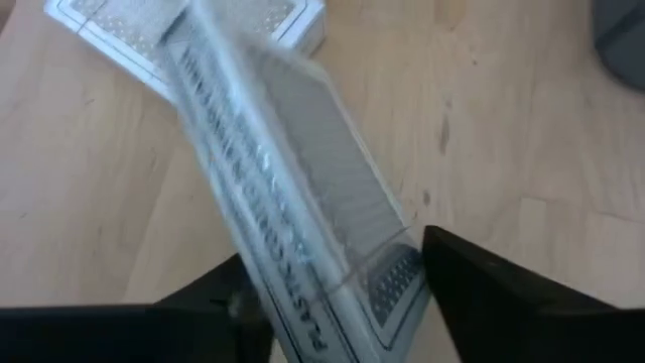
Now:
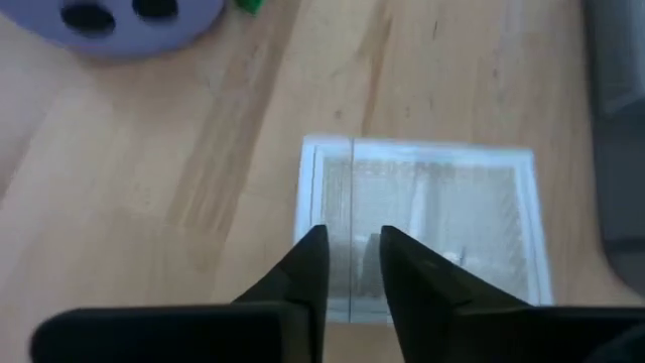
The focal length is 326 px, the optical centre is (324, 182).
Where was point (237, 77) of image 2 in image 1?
out of view
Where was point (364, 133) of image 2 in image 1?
out of view
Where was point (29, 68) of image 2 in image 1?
out of view
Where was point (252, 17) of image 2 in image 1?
out of view
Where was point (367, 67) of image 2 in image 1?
out of view
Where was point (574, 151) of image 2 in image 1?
out of view
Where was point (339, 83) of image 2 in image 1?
out of view
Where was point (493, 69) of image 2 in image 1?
out of view
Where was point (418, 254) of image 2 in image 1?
on the gripper
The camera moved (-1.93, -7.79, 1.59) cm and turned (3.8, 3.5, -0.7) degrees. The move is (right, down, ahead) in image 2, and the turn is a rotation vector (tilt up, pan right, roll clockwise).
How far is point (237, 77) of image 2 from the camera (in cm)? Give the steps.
Match in image 1: out of view, so can't triangulate
Estimated depth ~ 15.3 cm
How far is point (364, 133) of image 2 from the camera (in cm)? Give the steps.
Match in image 1: out of view, so can't triangulate
Estimated depth ~ 14.8 cm
